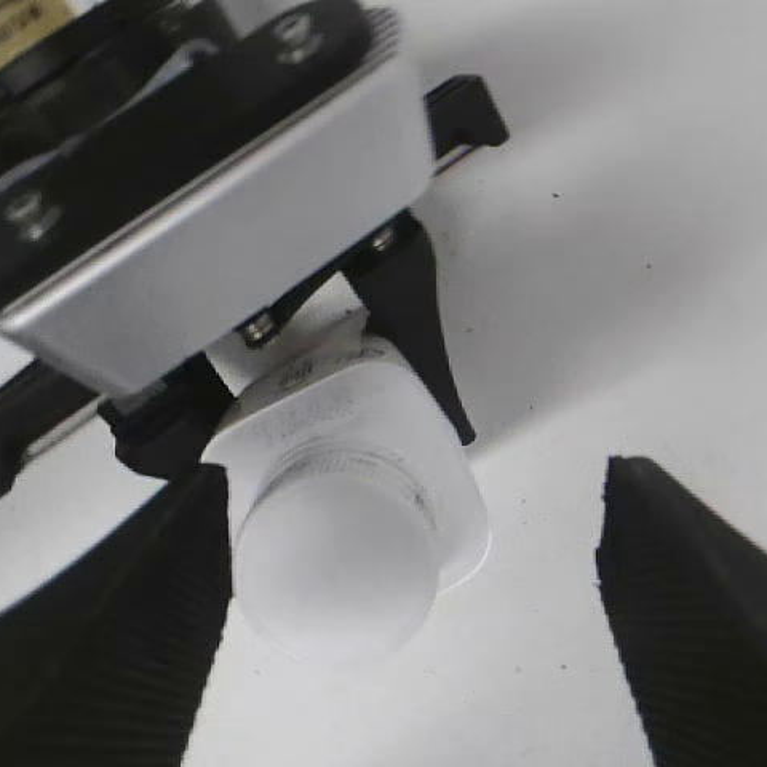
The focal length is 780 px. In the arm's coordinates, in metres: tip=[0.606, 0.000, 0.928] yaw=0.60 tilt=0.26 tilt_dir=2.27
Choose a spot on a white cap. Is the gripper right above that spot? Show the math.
White cap: at (336, 566)
Spot straight below the gripper: (421, 437)
Error right in the image: about -0.015 m
Error up in the image: about -0.017 m
Image right, in the arm's axes = (cos(yaw), sin(yaw)) = (cos(0.60), sin(0.60)) = (0.825, 0.565)
Image up, in the arm's axes = (-sin(yaw), cos(yaw)) = (-0.565, 0.825)
Move = error right * image right + error up * image up = -0.015 * (0.825, 0.565) + (-0.017) * (-0.565, 0.825) = (-0.003, -0.022) m
Target = tip + move = (0.606, 0.000) + (-0.003, -0.022) = (0.603, -0.022) m
Length of the move = sqrt((-0.003)^2 + (-0.022)^2) = 0.022 m
Lined up (within 0.02 m)? 0.022 >= 0.02, so no
